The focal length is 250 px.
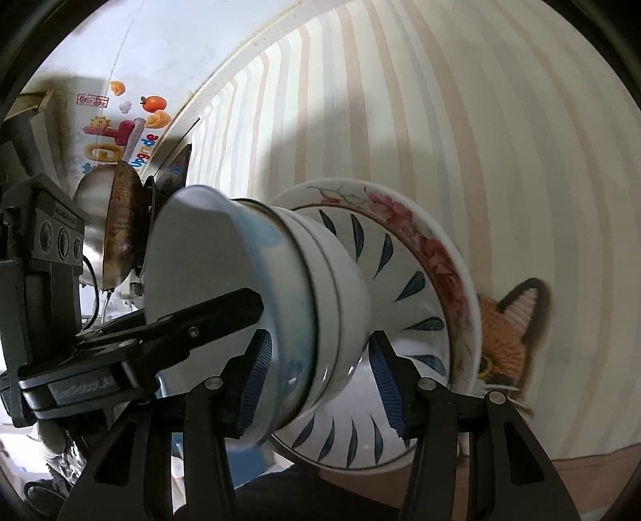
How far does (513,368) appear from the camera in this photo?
0.099 metres

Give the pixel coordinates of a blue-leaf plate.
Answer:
[405, 289]

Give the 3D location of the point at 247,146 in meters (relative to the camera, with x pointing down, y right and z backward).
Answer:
(-0.149, -0.085, -0.259)

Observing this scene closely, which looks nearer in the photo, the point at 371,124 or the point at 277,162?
the point at 371,124

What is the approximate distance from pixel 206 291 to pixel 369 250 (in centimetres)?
9.1

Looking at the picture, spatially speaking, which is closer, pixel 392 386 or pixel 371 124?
pixel 392 386

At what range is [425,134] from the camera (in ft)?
0.435

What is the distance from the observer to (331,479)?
17.6 centimetres

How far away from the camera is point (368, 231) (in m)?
0.124

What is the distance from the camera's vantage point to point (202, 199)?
0.084 m

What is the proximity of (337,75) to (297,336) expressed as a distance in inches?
8.99

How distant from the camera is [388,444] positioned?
11.7 cm

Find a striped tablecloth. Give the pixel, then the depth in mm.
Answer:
[480, 120], 107 mm

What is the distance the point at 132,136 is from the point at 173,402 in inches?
25.37

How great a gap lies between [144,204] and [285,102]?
33.9cm

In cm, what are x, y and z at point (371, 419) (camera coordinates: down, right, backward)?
(9.2, 3.2, -13.3)

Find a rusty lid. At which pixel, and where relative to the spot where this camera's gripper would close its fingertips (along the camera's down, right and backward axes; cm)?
(116, 228), offset (-11.3, -35.2, -19.0)

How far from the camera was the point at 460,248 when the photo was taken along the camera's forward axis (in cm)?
12.4

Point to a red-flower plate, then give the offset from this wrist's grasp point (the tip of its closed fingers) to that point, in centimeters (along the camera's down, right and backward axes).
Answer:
[436,256], offset (-4.3, 4.9, 3.1)

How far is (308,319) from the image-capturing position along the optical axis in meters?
0.076

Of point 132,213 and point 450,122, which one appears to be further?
point 132,213
